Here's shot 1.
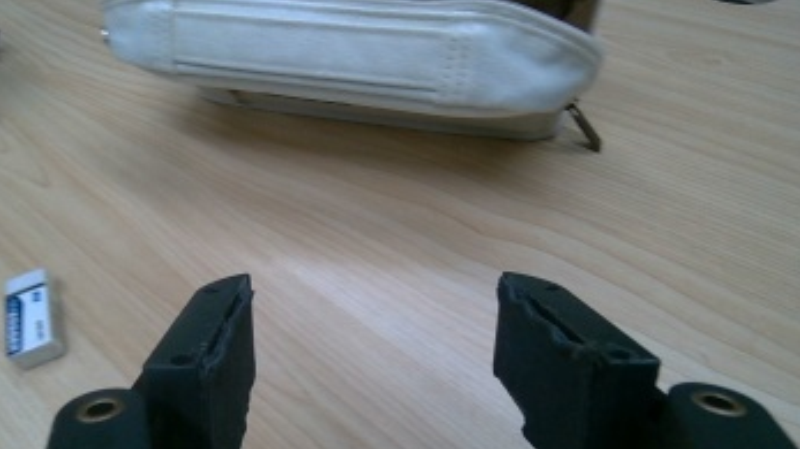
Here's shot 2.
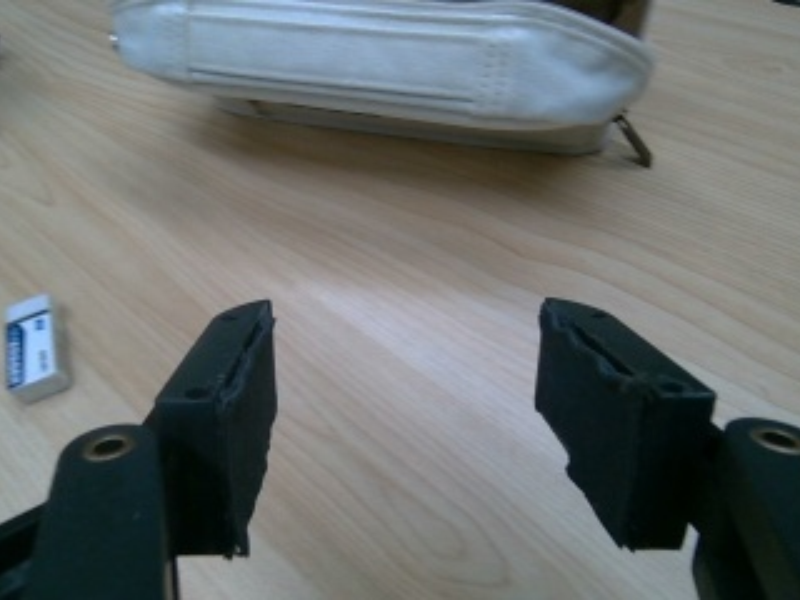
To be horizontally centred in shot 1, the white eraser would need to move right.
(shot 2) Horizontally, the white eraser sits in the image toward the left.
